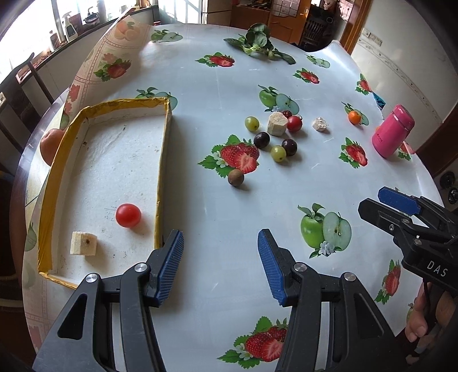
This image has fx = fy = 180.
Question: Figure out whether the small orange fruit at (354,117) or the brown round fruit at (236,177) is nearer the camera.
Answer: brown round fruit

Question: Depth to the pale fruit cube at (83,243), please. In cm, please. Leave out the unit.
Answer: 15.8

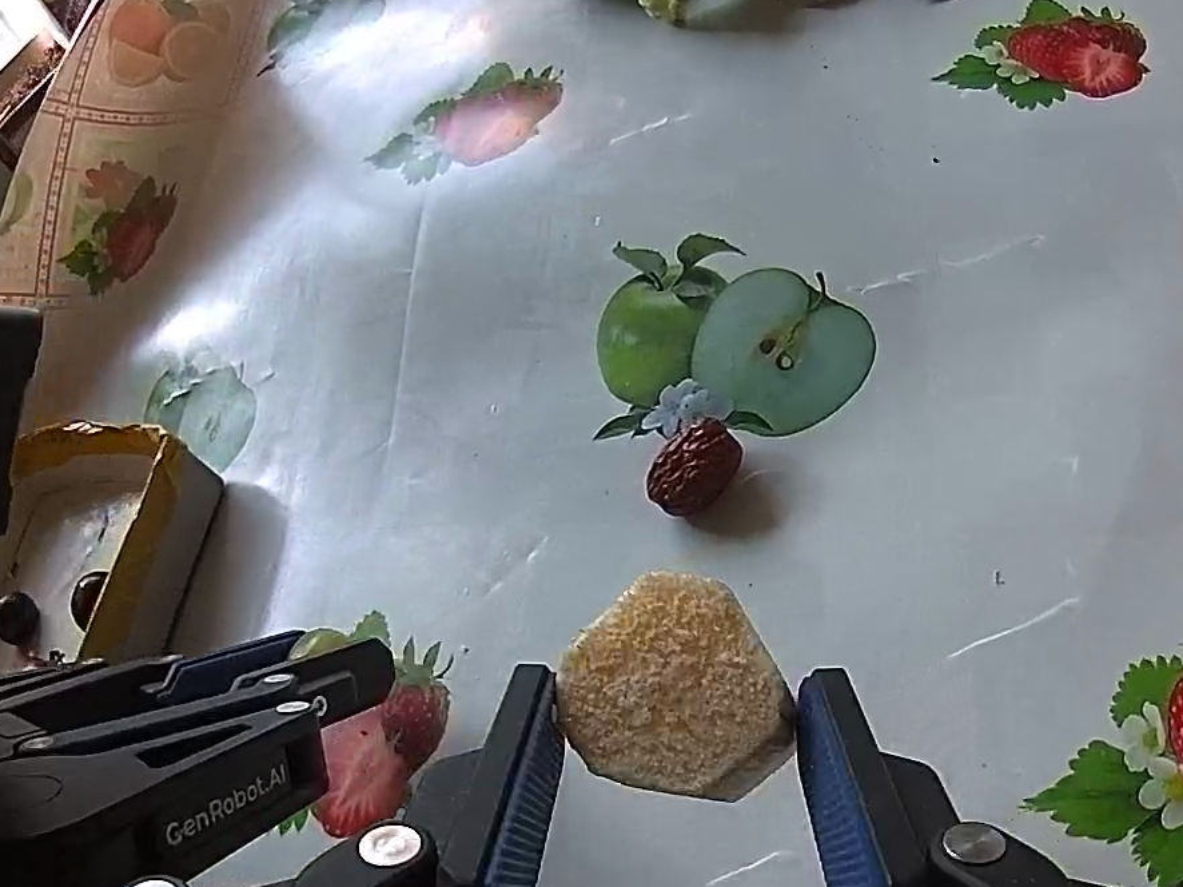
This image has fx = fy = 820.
Question: Depth to the beige hexagonal dried fruit slice at (668,701), please. In cm, please. Leave out the unit.
Answer: 11.7

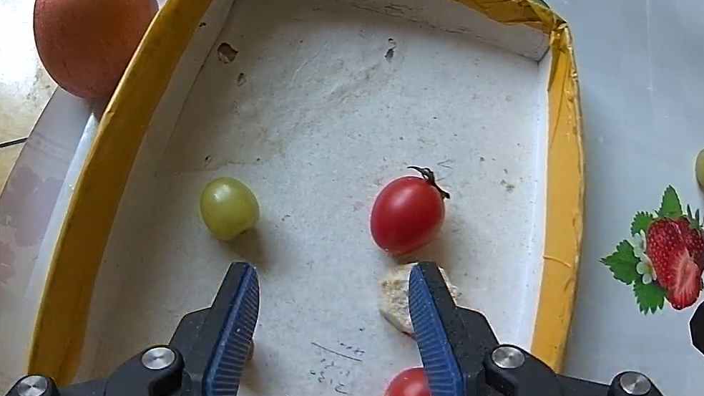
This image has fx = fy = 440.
Question: Depth to the stemmed cherry tomato at (406,214), please. In cm, please. Leave out the unit.
Answer: 17.2

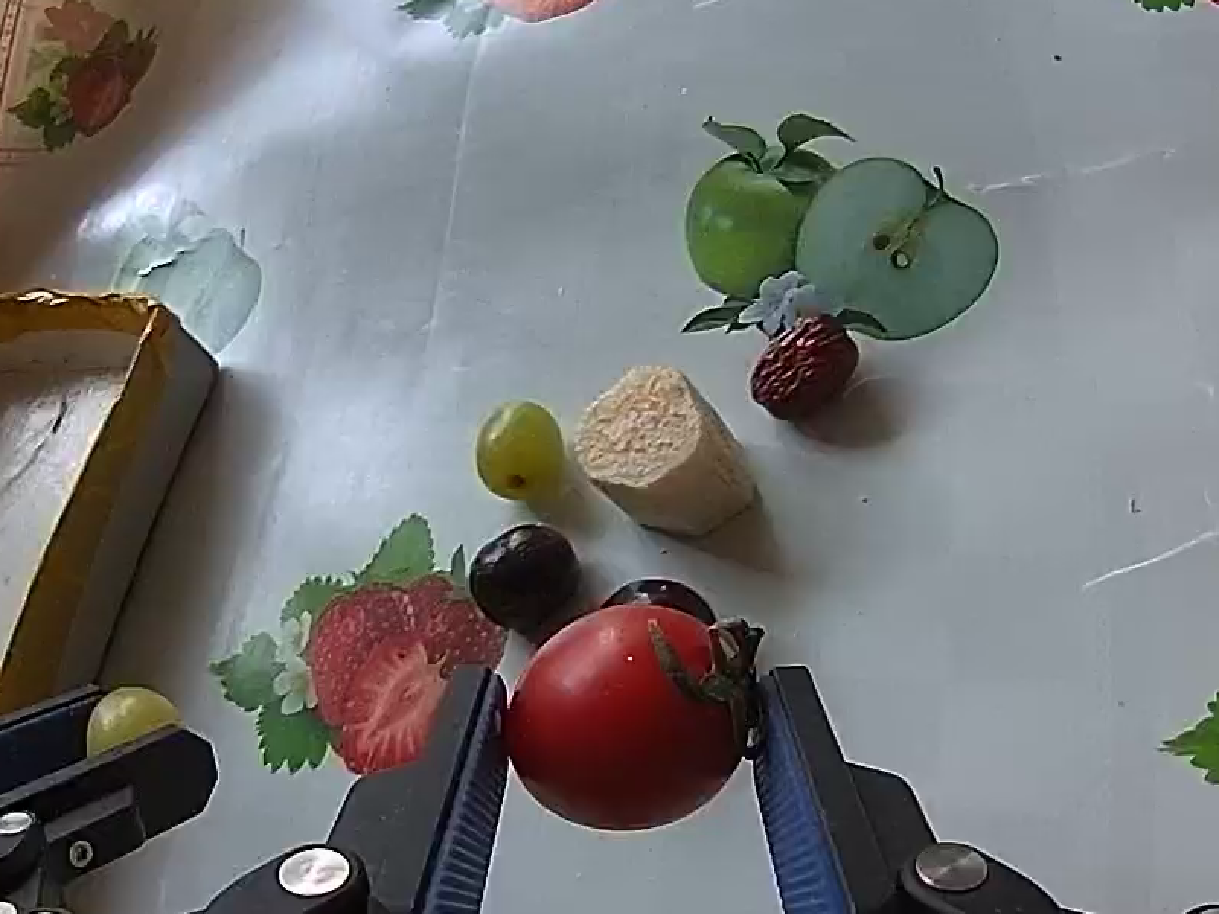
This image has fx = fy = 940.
Question: Depth to the red cherry tomato at (628,738), please. In cm, please. Leave out the unit.
Answer: 11.0

